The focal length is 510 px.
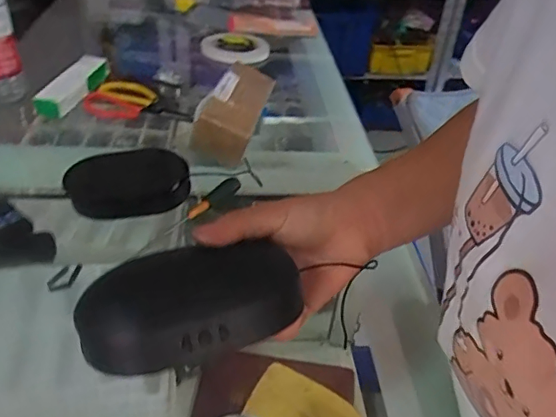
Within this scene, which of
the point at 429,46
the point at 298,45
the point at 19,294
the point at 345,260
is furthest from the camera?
the point at 429,46

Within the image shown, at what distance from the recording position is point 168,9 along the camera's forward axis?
1190mm

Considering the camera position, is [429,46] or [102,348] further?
[429,46]

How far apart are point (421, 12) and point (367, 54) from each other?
1.444 ft

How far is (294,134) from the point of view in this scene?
83.9 cm

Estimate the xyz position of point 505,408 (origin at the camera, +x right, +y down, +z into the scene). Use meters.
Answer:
(0.109, 0.097, 0.246)

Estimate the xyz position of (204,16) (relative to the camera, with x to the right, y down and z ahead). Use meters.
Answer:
(-0.140, -0.365, 0.968)

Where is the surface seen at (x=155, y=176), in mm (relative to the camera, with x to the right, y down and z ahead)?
(-119, -31, 497)

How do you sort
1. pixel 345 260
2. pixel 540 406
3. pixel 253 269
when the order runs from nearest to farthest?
pixel 540 406, pixel 253 269, pixel 345 260

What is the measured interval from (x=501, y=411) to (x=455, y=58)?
92.58 inches

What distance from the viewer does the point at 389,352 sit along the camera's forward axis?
438mm

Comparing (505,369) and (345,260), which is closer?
(505,369)

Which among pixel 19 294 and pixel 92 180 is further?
pixel 19 294

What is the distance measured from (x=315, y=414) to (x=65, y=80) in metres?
0.56

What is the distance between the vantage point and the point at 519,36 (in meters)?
0.27

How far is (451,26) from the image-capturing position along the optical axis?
7.268 ft

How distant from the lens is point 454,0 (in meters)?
2.13

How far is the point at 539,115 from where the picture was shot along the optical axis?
24.0 cm

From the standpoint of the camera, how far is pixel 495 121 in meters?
0.27

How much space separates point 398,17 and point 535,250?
2.19 m

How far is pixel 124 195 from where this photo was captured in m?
0.47

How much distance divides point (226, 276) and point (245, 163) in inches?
13.22

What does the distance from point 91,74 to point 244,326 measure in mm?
577
